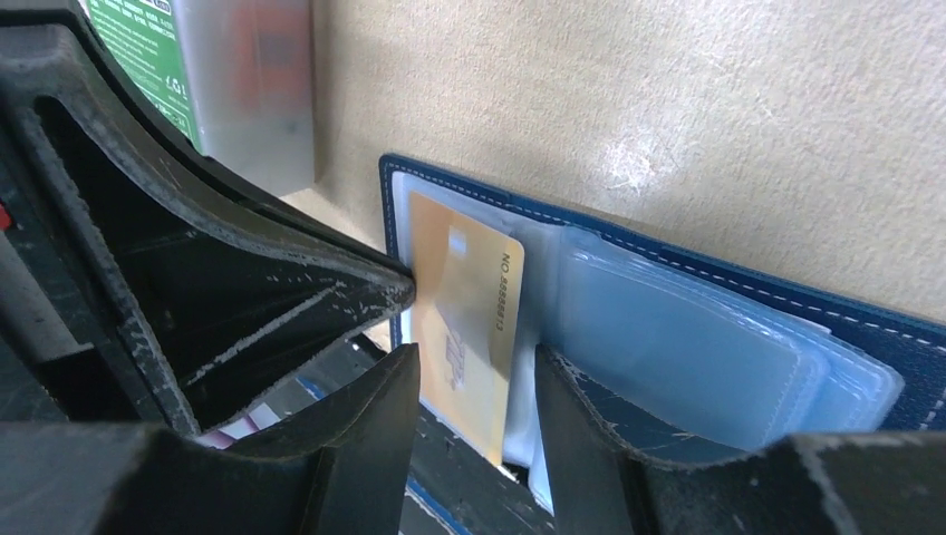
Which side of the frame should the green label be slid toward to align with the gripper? Right
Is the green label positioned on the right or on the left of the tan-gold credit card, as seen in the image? Left
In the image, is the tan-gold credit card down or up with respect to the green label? Down
